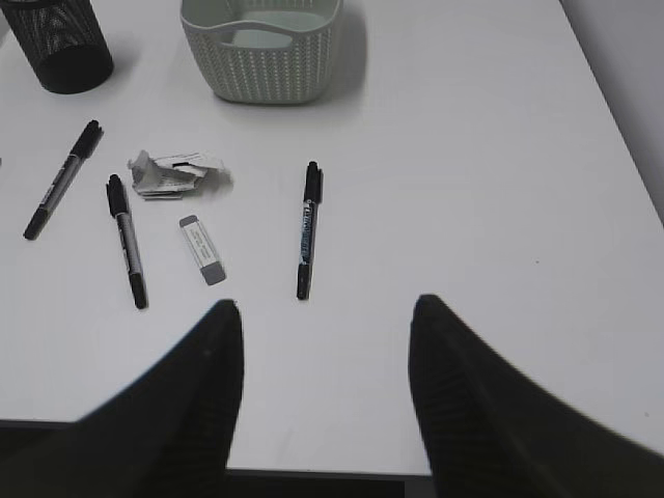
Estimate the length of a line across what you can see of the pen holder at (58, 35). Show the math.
True size ≈ 7.4 cm
Edge pixels: (25, 52), (98, 23)
Apparent size = sqrt((98 - 25)^2 + (52 - 23)^2) = 79 px
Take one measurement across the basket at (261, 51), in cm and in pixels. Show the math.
True size ≈ 13.2 cm
Edge pixels: (193, 51), (336, 51)
Apparent size = 336 - 193 = 143 px
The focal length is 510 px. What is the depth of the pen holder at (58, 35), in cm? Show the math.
Distance = focal length * true size / apparent size = 510 * 7.4 / 79 = 47.8 cm
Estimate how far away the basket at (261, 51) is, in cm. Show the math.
Distance = focal length * true size / apparent size = 510 * 13.2 / 143 = 47.1 cm
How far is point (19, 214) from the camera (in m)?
0.43
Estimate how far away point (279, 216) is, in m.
0.43
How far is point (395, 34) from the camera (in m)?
0.59
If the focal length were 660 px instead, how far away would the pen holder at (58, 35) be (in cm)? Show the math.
Distance = focal length * true size / apparent size = 660 * 7.4 / 79 = 61.8 cm
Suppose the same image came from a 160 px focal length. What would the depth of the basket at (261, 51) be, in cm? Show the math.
Distance = focal length * true size / apparent size = 160 * 13.2 / 143 = 14.8 cm
